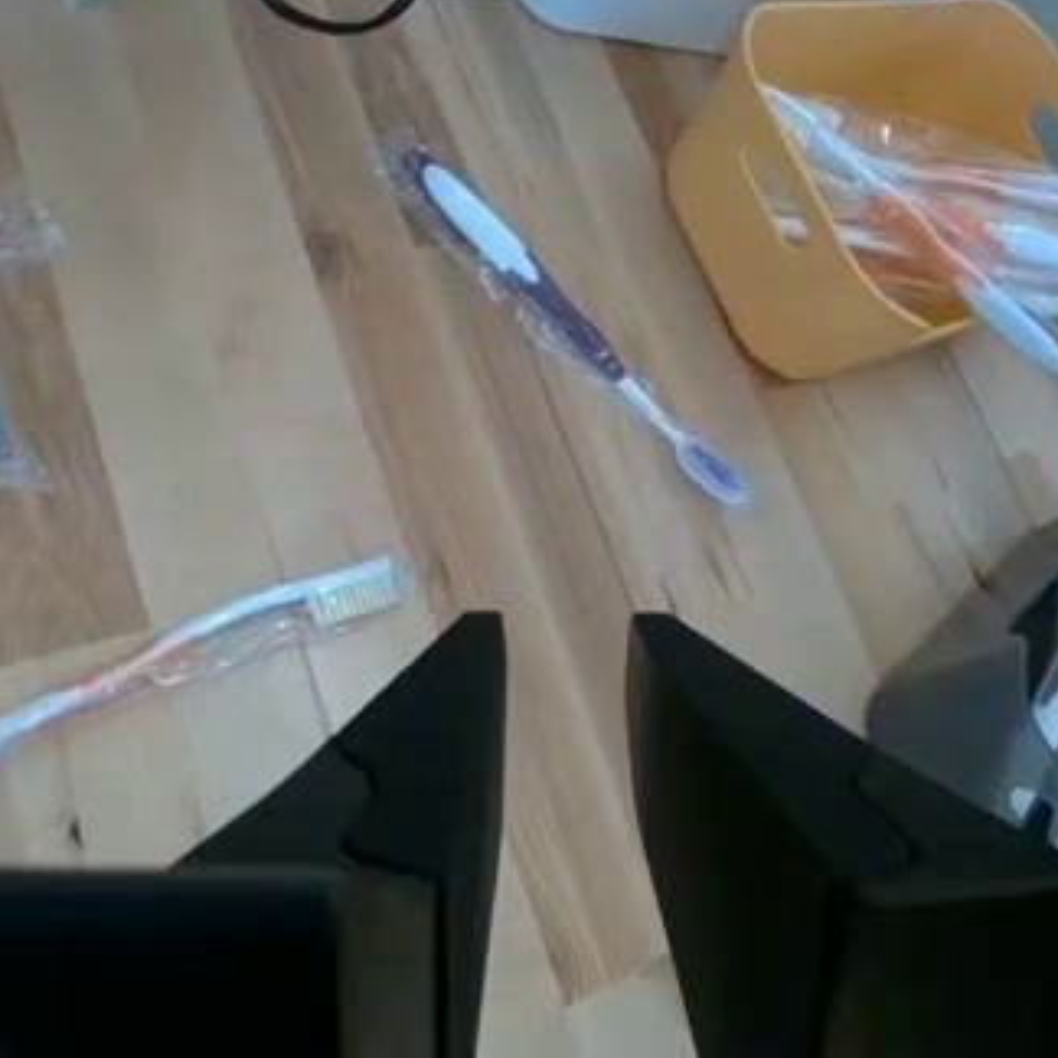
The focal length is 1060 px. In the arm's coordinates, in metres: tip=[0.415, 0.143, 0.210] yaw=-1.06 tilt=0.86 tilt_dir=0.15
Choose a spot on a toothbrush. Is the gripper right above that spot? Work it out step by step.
Toothbrush: pixel (501, 246)
Going straight down, the gripper lands at: (210, 845)
Error right in the image ≈ 0.085 m
Error up in the image ≈ 0.222 m
Image right, in the arm's axes = (cos(yaw), sin(yaw)) = (cos(-1.06), sin(-1.06)) = (0.489, -0.872)
Image up, in the arm's axes = (-sin(yaw), cos(yaw)) = (0.872, 0.489)
Move = error right × image right + error up × image up = 0.085 × (0.489, -0.872) + 0.222 × (0.872, 0.489) = (0.235, 0.034) m
Goal = tip + move = (0.415, 0.143) + (0.235, 0.034) = (0.650, 0.177) m
Distance to move = √(0.235² + 0.034²) = 0.237 m
Lined up (within 0.02 m)? 0.237 ≥ 0.02, so no
